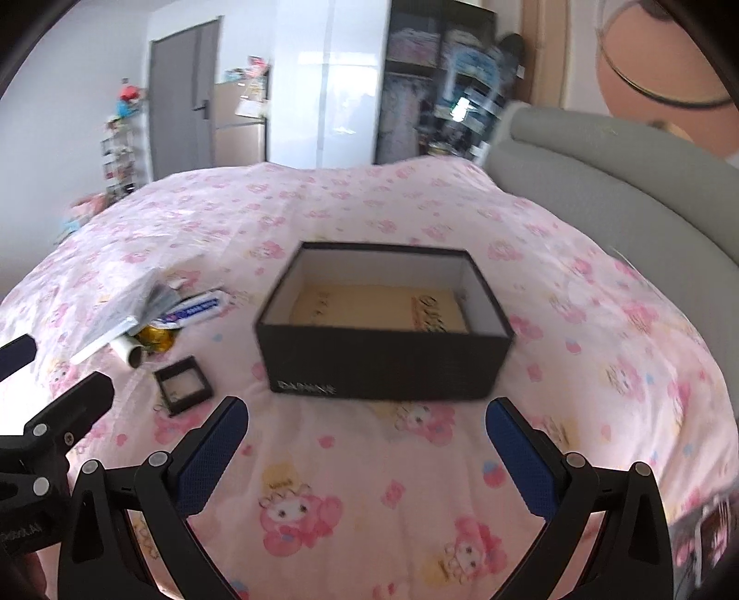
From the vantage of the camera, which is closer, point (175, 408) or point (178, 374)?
point (175, 408)

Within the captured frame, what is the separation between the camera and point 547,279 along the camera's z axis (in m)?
0.502

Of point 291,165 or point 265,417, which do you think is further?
point 291,165

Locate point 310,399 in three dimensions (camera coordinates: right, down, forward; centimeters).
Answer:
(-7.0, 10.7, 34.9)

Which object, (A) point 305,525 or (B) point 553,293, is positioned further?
(B) point 553,293

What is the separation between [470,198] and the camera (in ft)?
2.808

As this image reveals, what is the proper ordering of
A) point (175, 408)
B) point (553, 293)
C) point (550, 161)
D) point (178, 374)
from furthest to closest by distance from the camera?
point (550, 161)
point (553, 293)
point (178, 374)
point (175, 408)

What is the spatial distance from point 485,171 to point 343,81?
1.208 metres

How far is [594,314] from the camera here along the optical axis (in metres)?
0.409

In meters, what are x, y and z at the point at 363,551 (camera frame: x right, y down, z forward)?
(-0.002, 0.221, 0.200)

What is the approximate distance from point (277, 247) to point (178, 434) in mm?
485

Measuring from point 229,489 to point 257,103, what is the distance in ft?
7.489

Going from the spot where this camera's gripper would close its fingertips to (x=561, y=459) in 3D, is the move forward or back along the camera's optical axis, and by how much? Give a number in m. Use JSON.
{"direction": "back", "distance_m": 0.069}

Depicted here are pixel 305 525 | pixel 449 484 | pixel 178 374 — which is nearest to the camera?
pixel 305 525

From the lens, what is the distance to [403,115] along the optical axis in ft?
5.464

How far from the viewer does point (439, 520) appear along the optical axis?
22.6 centimetres

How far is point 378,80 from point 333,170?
1.015m

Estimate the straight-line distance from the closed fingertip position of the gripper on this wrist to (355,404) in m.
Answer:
0.234

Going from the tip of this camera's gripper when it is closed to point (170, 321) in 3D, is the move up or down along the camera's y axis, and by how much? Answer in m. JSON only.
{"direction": "up", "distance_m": 0.027}

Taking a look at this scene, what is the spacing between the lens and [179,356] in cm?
36.5

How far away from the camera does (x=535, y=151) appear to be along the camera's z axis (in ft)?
2.873

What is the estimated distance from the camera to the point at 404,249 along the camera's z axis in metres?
0.487

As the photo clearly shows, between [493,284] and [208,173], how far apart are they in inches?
53.78

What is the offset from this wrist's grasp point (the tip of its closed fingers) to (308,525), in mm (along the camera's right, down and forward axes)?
(-56, 164, 86)

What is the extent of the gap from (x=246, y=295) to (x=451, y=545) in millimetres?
497

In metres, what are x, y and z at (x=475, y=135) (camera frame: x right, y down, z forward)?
(0.844, -1.377, 1.744)

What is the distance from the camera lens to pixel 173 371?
0.332 m
